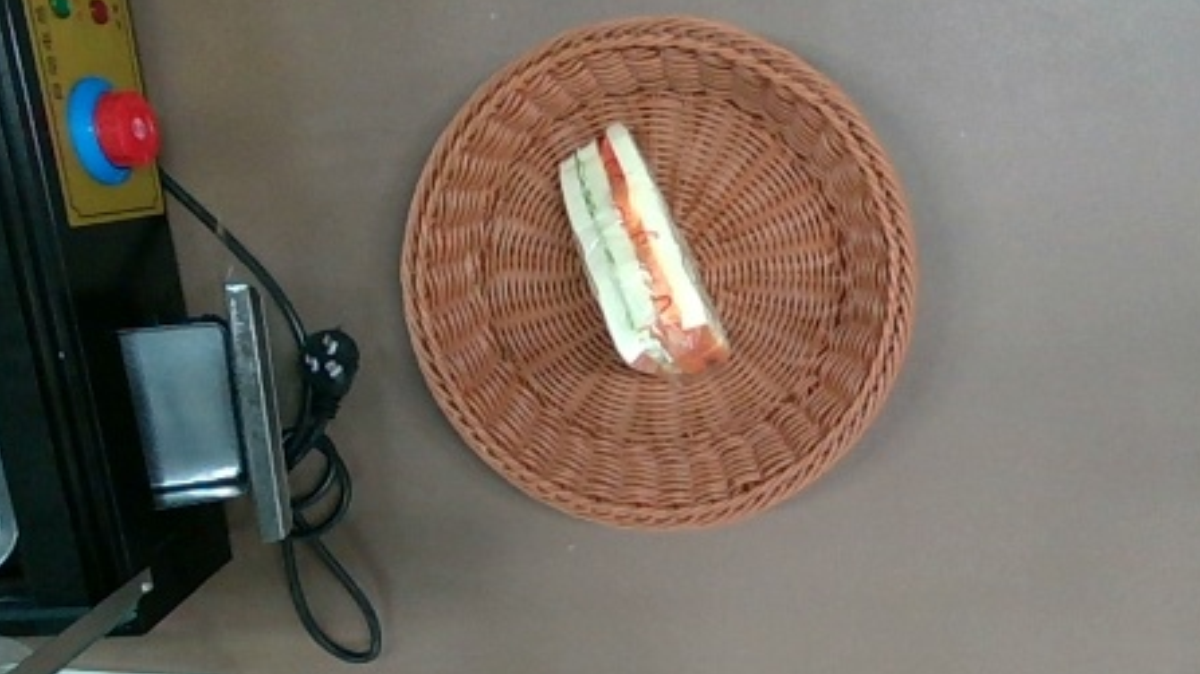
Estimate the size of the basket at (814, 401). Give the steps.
True span ≈ 29.4 cm
Opposite edges: (401, 273), (914, 273)
Span in pixels = 914 - 401 = 513 px
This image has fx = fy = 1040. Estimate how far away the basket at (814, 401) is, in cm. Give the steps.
Depth = focal length · true span / span in pixels = 1040 · 29.4 / 513 = 59.6 cm
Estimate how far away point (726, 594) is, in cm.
69.0
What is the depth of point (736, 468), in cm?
63.5
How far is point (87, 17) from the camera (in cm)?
55.1
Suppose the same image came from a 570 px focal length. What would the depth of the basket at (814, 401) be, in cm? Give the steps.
Depth = focal length · true span / span in pixels = 570 · 29.4 / 513 = 32.7 cm
